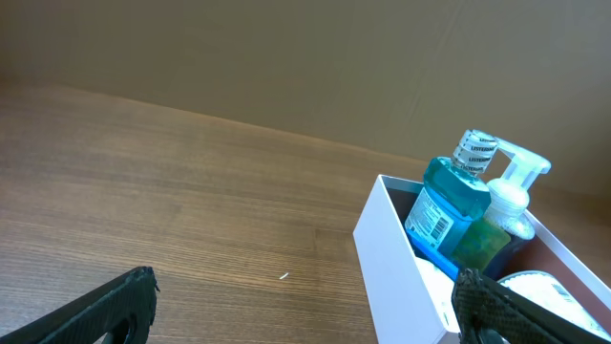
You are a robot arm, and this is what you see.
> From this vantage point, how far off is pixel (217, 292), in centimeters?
It's roughly 28 cm from the lens.
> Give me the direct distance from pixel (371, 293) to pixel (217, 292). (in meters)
Close to 0.15 m.
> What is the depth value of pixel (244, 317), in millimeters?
About 266 mm.
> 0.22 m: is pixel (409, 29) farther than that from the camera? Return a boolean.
True
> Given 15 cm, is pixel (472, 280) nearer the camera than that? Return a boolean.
True
